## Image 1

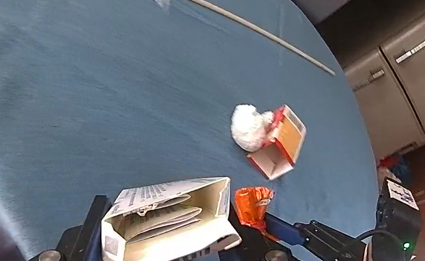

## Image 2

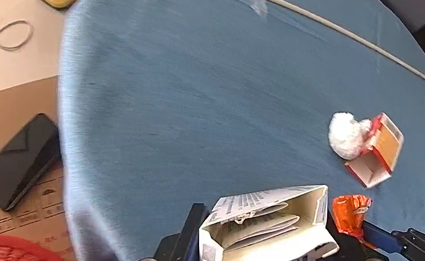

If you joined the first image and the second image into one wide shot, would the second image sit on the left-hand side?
yes
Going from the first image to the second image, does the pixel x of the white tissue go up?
yes
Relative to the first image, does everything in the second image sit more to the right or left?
right
